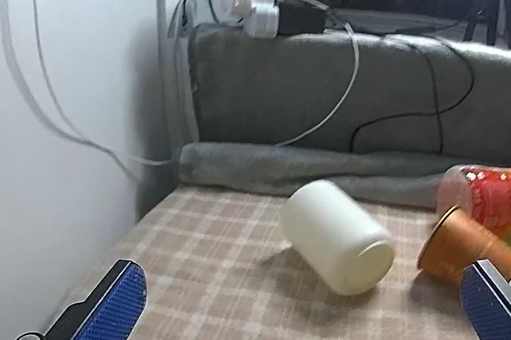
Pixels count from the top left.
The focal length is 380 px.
Question: Suppose the white cup at column 339, row 237 and the red cup at column 487, row 191 trade spots. Would the white cup at column 339, row 237 then be the one farther left in the image?
Answer: no

Question: If some code reports x(the grey blanket roll) > x(the orange cup at column 464, row 247) for this photo, which way across the image, right or left, does its x-axis run?
Answer: left

Question: With depth measured from the camera, does `depth(the orange cup at column 464, row 247) < depth(the grey blanket roll)` hold?
Answer: yes

Question: If the red cup at column 487, row 191 is nudged a bit to the right in the camera view, does the horizontal gap between it and the grey blanket roll shrink?
Answer: no

Question: Which direction, right or left, in the image should the orange cup at column 464, row 247 be carried to place it onto the white cup at column 339, row 237?
Answer: left

Question: If a radar at the camera scanned the scene, which of the grey blanket roll or the white cup at column 339, row 237 would give the longer echo delay?
Answer: the grey blanket roll

